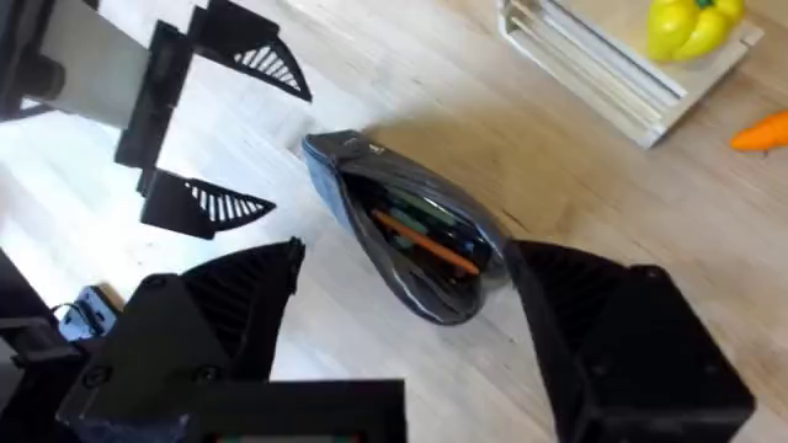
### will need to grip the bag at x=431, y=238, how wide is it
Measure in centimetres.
9.1 centimetres

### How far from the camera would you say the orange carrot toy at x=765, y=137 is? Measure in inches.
14.8 inches

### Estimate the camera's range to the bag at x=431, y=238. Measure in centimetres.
42.7 centimetres

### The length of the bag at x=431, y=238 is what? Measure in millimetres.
219 millimetres

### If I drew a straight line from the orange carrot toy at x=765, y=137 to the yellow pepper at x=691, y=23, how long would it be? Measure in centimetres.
13.0 centimetres

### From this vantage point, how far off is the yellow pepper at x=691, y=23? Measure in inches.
12.7 inches

